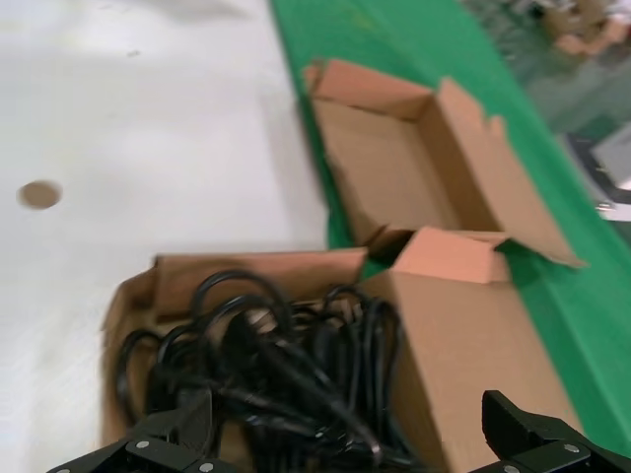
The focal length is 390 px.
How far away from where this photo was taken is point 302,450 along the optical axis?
249 mm

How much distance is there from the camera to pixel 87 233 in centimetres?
30.2

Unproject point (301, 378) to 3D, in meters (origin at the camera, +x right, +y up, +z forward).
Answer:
(-0.011, -0.090, 0.248)

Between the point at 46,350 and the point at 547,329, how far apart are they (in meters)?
0.502

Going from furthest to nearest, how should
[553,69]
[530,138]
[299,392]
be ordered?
[553,69] → [530,138] → [299,392]

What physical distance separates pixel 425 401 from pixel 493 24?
4.104 metres

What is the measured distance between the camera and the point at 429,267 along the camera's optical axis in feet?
1.309

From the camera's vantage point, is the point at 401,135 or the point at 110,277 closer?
the point at 110,277

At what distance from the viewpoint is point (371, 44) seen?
652 millimetres

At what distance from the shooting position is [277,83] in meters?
0.500

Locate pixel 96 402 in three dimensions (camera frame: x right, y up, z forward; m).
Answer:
(-0.144, -0.106, 0.248)

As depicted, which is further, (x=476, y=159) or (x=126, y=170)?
(x=476, y=159)

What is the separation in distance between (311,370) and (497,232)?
302mm

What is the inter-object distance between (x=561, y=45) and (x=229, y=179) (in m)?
4.881

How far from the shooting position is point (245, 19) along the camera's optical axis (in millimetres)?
547

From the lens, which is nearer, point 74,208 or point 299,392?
point 299,392

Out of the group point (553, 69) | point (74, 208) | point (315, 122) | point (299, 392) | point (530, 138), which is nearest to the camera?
point (299, 392)

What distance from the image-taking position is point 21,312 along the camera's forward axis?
0.256 meters

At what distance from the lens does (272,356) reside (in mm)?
262

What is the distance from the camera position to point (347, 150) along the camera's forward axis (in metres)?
0.482

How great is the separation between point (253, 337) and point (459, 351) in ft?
0.681

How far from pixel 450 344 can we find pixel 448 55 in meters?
0.636

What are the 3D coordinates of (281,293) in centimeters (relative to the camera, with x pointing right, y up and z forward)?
(-2.8, -4.2, 29.8)
